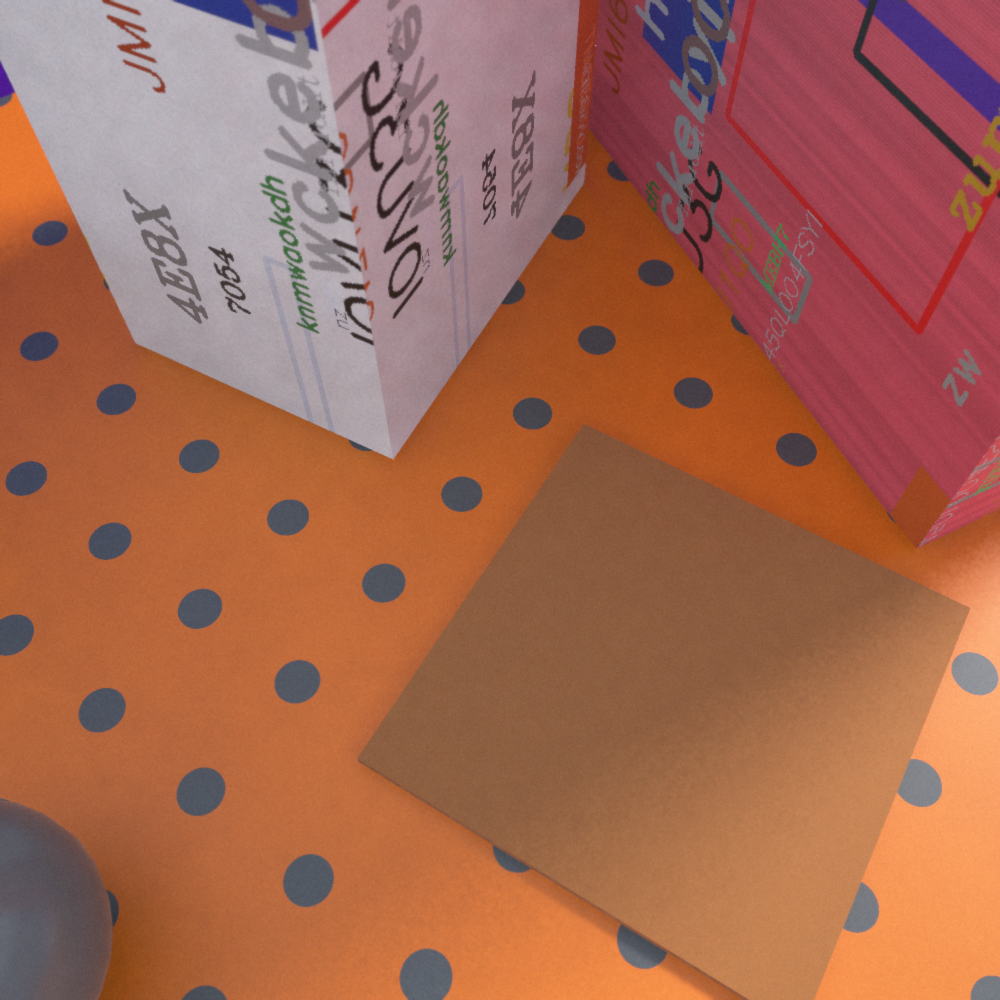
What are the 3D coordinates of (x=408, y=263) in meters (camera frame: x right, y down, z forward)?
(-0.016, -0.042, 0.183)

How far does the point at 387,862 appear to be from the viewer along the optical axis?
0.574 feet

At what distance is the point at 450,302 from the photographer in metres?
0.209

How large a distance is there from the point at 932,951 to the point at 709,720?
5.0 cm

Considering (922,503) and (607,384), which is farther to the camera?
(607,384)

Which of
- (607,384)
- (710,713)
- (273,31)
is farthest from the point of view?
(607,384)

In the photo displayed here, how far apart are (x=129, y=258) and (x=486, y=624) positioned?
0.100m

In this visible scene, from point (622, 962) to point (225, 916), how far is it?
6.6 centimetres

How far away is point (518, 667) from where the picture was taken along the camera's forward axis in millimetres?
191

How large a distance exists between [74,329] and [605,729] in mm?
150

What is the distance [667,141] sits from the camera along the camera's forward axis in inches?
9.20

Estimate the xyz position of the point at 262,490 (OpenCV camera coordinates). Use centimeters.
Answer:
(-4.9, -0.2, 21.3)

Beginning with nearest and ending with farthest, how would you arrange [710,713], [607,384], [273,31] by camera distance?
1. [273,31]
2. [710,713]
3. [607,384]

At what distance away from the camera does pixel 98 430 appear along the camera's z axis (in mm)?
221

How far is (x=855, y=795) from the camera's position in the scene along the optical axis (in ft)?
0.585

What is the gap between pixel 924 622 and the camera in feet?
0.640

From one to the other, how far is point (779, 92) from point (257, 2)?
101 mm

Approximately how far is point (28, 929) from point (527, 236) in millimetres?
168

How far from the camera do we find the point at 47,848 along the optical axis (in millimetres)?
146

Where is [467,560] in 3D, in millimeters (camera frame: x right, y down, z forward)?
(-6, 12, 205)

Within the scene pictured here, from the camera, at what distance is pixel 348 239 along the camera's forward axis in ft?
0.534

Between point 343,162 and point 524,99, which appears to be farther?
point 524,99

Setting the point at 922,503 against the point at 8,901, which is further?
the point at 922,503
